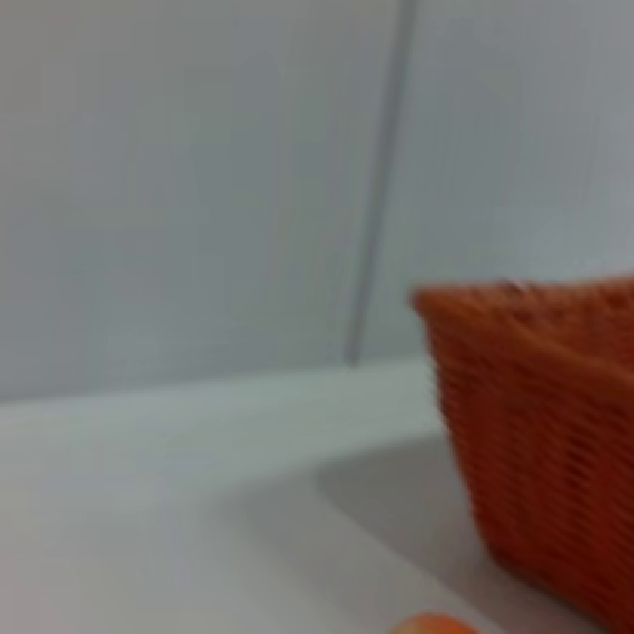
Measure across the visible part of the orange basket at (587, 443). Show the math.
Real size ≈ 14.6 cm
Edge pixels: (558, 285), (558, 596)
Size in the image = 596 - 285 = 311 px
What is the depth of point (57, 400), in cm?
52.4
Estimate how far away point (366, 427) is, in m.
0.54
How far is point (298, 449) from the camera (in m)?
0.50
